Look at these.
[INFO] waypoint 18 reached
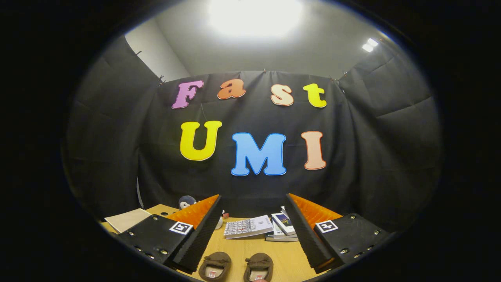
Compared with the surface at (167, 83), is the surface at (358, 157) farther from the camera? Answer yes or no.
no

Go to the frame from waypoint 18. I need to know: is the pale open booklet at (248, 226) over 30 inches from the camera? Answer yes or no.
no

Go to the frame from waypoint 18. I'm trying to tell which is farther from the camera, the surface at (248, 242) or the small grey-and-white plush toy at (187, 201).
small grey-and-white plush toy at (187, 201)

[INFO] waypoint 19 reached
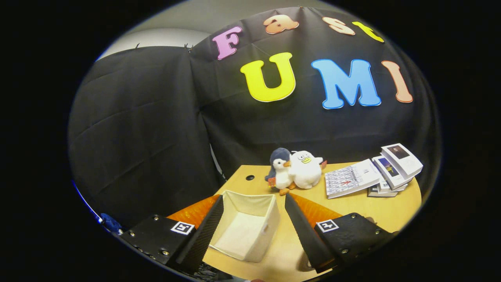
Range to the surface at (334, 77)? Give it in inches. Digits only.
17.8

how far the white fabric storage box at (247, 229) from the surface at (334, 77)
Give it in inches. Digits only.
34.2

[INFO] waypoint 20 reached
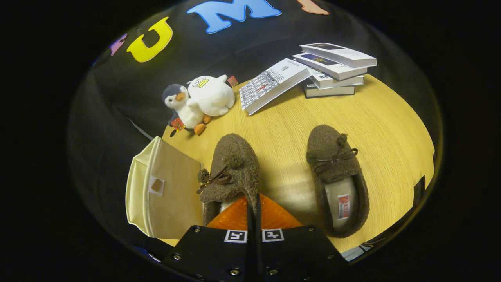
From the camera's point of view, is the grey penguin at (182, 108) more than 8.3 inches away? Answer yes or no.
yes

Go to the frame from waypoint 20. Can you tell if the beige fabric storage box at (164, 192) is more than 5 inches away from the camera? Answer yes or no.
yes

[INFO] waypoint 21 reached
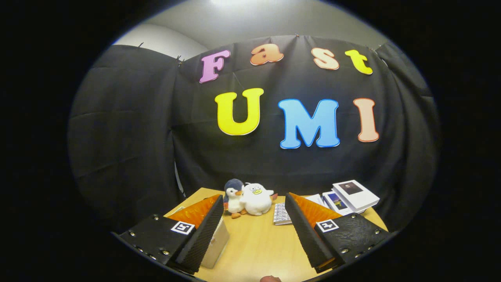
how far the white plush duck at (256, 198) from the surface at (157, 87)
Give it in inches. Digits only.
42.5

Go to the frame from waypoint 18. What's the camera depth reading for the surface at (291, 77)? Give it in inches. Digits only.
39.1

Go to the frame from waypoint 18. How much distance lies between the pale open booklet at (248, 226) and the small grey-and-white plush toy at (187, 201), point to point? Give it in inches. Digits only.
13.4

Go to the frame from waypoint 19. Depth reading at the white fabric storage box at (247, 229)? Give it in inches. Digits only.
15.6

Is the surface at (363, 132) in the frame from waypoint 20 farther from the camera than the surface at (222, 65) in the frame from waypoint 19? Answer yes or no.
no

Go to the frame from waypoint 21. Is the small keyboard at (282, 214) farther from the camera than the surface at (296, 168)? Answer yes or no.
no

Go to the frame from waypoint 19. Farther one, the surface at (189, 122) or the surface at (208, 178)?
surface at (208, 178)

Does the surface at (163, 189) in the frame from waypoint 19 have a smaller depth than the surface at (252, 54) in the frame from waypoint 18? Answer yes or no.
yes

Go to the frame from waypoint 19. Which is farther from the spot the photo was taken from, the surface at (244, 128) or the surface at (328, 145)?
surface at (244, 128)

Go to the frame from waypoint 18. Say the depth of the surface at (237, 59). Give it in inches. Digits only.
74.7

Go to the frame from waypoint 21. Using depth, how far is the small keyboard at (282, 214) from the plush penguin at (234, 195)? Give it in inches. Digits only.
9.9

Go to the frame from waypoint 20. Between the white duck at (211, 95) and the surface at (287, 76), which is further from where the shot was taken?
white duck at (211, 95)

